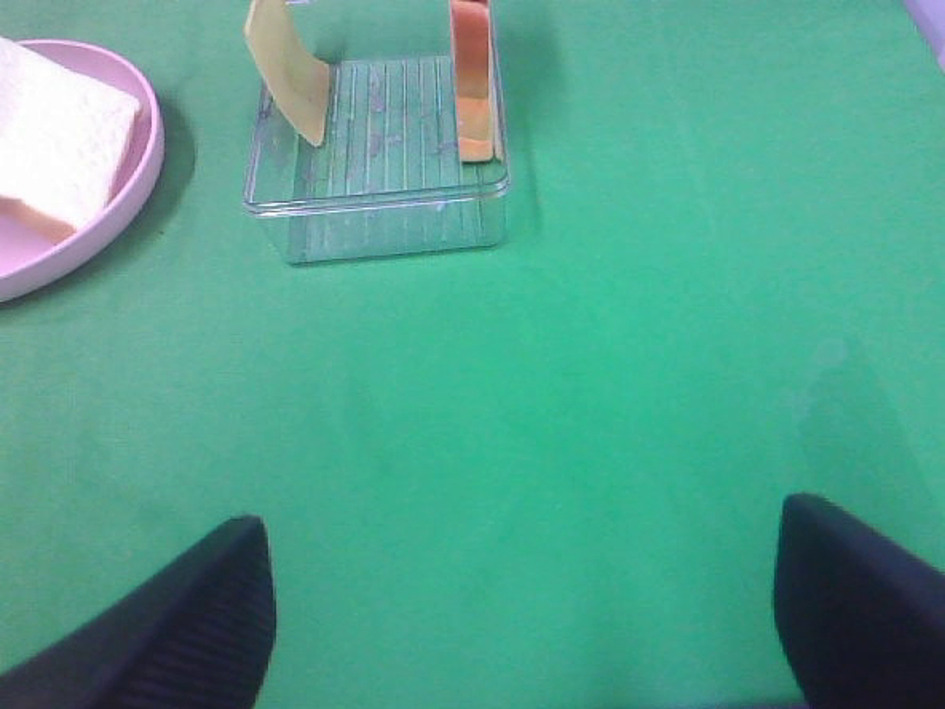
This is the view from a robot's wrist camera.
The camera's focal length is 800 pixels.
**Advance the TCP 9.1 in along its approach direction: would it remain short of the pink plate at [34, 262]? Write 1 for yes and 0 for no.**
1

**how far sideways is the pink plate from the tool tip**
Left by 9.1 in.

